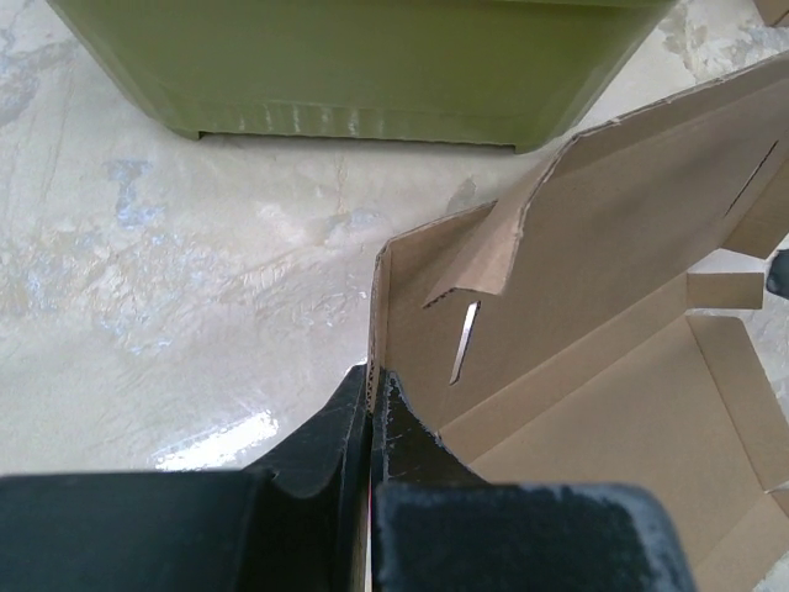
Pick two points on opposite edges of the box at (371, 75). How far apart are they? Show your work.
Real span: about 30.0 cm
Endpoints: (109, 75), (614, 75)
Apparent span = 614 - 109 = 505 px
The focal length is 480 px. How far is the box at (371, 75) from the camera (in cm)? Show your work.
Depth = focal length * real span / apparent span = 480 * 30.0 / 505 = 28.5 cm
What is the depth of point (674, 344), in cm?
31.7
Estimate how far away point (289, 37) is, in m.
0.240
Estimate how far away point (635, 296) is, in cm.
28.9
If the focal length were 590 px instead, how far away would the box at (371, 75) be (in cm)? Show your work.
Depth = focal length * real span / apparent span = 590 * 30.0 / 505 = 35.0 cm
